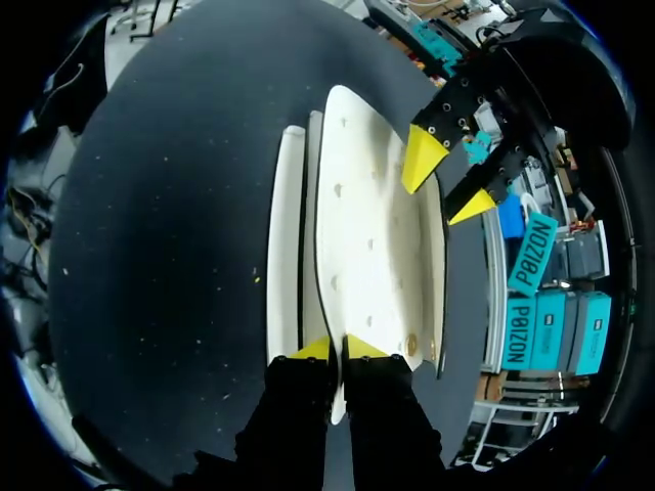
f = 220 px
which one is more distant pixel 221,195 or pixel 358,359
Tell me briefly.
Of pixel 221,195 and pixel 358,359, the camera is farther from pixel 221,195.
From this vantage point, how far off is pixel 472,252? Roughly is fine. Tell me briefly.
The camera is separated from pixel 472,252 by 39 cm.
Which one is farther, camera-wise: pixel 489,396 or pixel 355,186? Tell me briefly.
Measured from the camera, the farther of pixel 489,396 and pixel 355,186 is pixel 489,396.
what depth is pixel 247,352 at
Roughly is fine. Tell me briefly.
The camera is separated from pixel 247,352 by 12 cm.
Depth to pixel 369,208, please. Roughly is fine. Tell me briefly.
Seen from the camera, pixel 369,208 lies at a depth of 14 cm.
